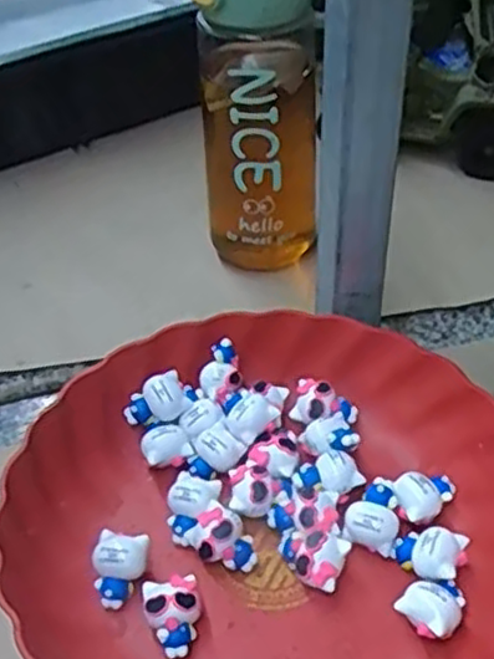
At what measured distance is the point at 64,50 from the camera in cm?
64.2

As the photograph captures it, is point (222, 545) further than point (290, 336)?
No

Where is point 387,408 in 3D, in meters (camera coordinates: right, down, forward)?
(0.079, 0.045, 0.459)

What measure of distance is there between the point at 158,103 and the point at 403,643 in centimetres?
53.5

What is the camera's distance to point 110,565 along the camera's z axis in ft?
1.244

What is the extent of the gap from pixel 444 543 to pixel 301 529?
6.8 cm

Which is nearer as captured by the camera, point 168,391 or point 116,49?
point 168,391

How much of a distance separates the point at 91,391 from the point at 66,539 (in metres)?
0.081

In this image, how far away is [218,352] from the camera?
45.7 centimetres

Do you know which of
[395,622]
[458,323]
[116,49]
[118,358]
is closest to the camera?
[395,622]

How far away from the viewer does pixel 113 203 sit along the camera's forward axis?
649mm

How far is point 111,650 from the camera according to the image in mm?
365

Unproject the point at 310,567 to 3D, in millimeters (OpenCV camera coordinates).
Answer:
(29, 111, 373)

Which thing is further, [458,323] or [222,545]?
[458,323]

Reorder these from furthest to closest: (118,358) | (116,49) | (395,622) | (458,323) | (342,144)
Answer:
(116,49)
(458,323)
(118,358)
(342,144)
(395,622)

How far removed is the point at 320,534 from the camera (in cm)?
38.2

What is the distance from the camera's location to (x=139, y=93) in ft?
2.364

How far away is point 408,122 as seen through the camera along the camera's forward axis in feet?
2.188

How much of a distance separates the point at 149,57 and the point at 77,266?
0.671 ft

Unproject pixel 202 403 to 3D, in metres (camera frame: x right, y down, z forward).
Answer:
(-0.025, 0.042, 0.452)

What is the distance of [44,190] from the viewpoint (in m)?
0.678

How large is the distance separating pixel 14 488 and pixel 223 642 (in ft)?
0.406

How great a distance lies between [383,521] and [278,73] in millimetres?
264
